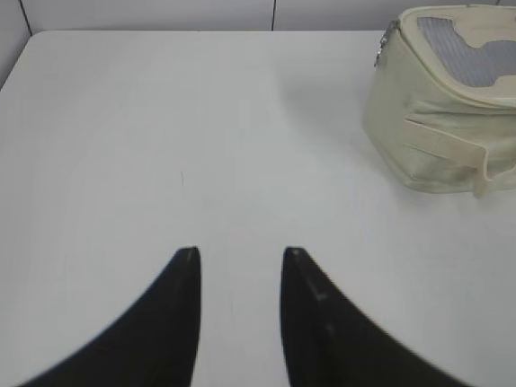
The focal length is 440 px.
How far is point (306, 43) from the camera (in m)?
0.556
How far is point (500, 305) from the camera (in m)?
0.314
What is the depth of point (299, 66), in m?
0.518
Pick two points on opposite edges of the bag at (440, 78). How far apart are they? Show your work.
Physical span ≈ 15.4 cm
Edge pixels: (440, 6), (440, 192)
Apparent span = 192 - 6 = 186 px
